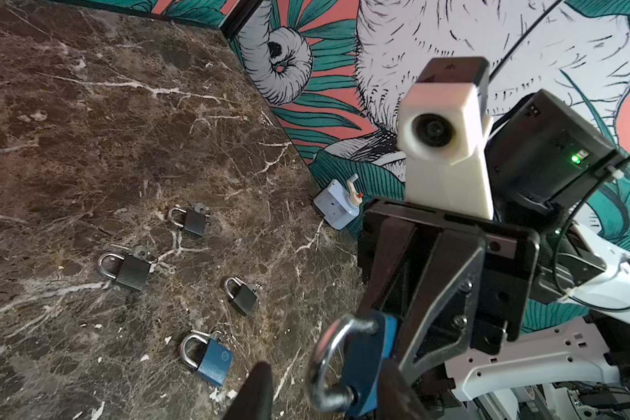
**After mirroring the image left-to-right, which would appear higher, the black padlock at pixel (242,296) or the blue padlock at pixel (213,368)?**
the black padlock

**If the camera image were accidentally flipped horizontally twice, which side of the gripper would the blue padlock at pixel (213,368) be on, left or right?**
left

